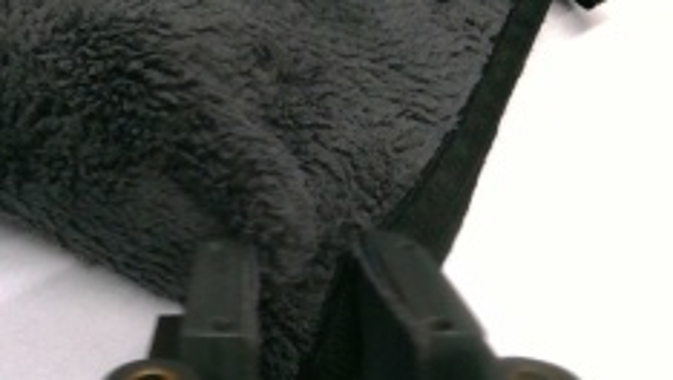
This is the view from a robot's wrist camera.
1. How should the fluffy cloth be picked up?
Pinch a fold or edge firmly and lift it slowly so it doesn't slip.
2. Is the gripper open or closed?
The gripper is partly open, with a gap between its jaws.
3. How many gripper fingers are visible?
Two gripper fingers are visible.
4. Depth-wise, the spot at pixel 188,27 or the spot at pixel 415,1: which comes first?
The spot at pixel 188,27
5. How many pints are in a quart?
Two pints
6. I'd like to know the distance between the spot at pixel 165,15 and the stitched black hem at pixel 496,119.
~6.1 cm
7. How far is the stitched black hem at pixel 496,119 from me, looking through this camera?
~11.8 cm
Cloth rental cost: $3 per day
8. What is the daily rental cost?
$3 per day
